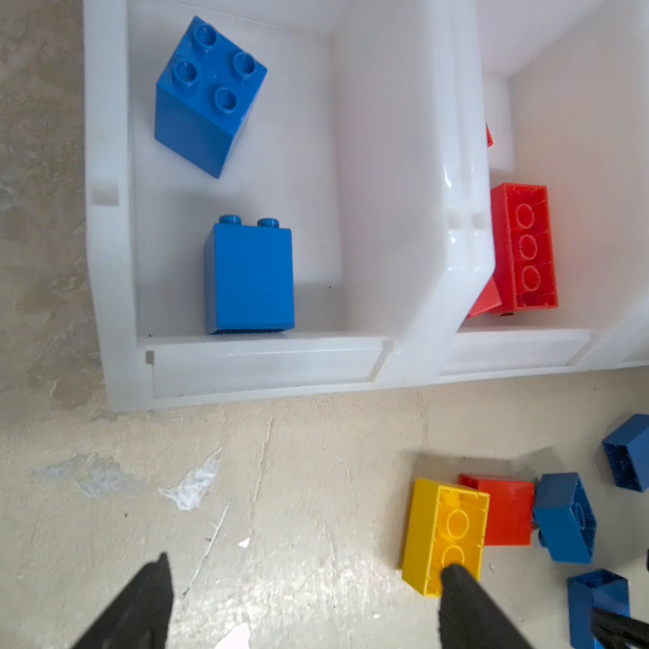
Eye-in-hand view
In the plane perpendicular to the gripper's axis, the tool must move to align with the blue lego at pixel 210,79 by three centimetres left and ten centimetres up.
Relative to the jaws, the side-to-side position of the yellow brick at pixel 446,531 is seven centimetres right.
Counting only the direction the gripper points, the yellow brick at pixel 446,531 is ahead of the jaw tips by nine centimetres.
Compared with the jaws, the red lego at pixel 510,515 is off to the right.
